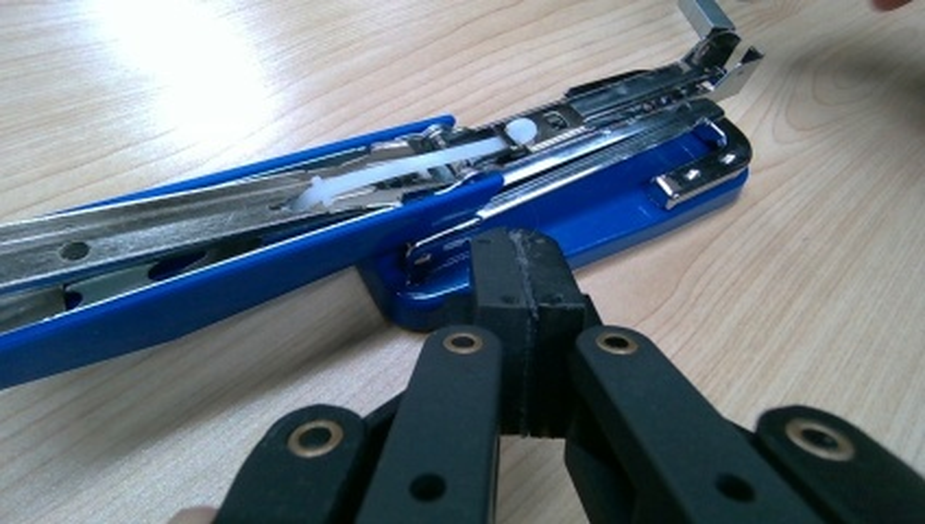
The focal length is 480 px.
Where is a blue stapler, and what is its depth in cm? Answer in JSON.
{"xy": [596, 169], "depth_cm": 12.8}
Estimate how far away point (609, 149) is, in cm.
13.0
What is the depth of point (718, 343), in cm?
12.9
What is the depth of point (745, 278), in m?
0.144
